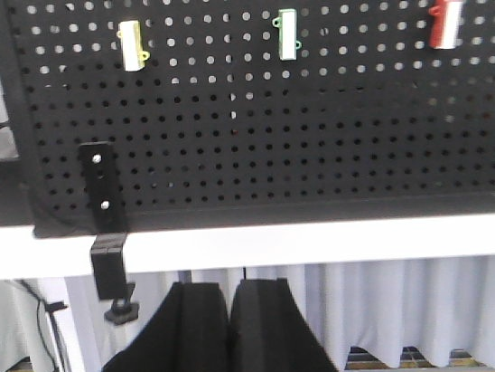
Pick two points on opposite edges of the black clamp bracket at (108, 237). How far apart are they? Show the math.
True size ≈ 18.1 cm
Edges: (95, 143), (120, 324)
Size in the image = sqrt((120 - 95)^2 + (324 - 143)^2) = 183 px
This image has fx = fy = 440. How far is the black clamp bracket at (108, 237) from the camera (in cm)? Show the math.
Distance = focal length * true size / size in the image = 440 * 18.1 / 183 = 43.5 cm
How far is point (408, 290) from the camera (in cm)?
131.3
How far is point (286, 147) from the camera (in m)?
0.412
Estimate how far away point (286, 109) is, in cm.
40.0
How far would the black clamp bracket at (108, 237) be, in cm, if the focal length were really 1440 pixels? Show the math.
Distance = focal length * true size / size in the image = 1440 * 18.1 / 183 = 142.4 cm
